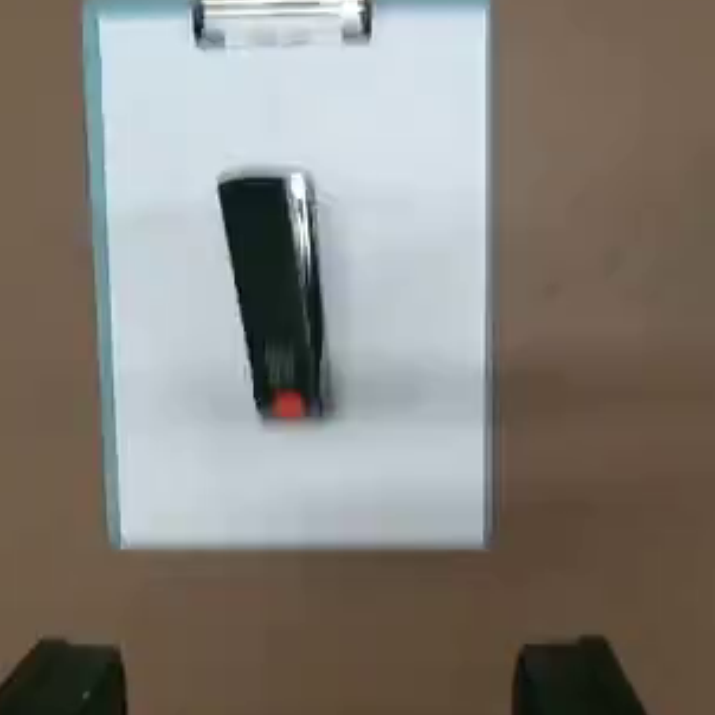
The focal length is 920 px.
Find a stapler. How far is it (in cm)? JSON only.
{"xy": [271, 294], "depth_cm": 43.3}
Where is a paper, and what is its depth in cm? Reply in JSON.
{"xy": [401, 266], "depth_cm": 50.5}
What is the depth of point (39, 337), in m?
0.518
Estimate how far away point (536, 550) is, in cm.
52.5
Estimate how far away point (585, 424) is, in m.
0.515
